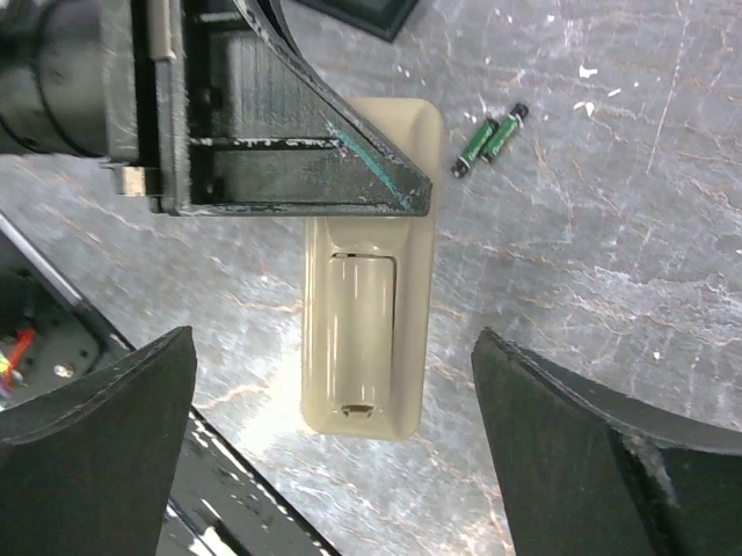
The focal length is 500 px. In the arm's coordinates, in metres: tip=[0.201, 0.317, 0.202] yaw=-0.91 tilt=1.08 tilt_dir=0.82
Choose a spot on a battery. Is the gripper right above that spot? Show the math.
Battery: at (473, 150)
Where the gripper would land: (364, 341)
Offset right in the image ≈ 0.039 m
Offset up in the image ≈ 0.130 m
Image right, in the arm's axes = (cos(yaw), sin(yaw)) = (cos(-0.91), sin(-0.91)) = (0.614, -0.790)
Image up, in the arm's axes = (-sin(yaw), cos(yaw)) = (0.790, 0.614)
Move = offset right × image right + offset up × image up = 0.039 × (0.614, -0.790) + 0.130 × (0.790, 0.614) = (0.127, 0.049) m
Goal = tip + move = (0.201, 0.317) + (0.127, 0.049) = (0.328, 0.366) m
Distance to move = √(0.127² + 0.049²) = 0.136 m
Lined up (within 0.02 m)? 0.136 ≥ 0.02, so no
